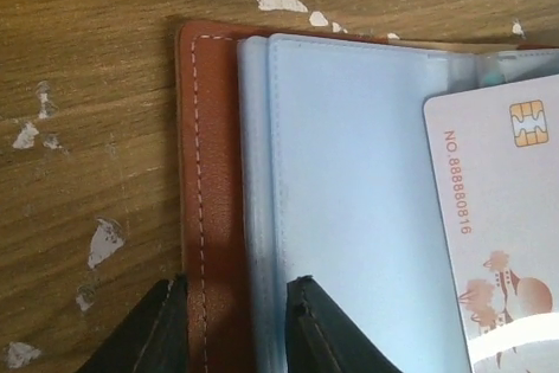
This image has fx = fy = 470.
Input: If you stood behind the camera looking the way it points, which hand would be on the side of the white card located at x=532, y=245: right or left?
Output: Right
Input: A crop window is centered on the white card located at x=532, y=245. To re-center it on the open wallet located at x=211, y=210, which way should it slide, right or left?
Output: Left
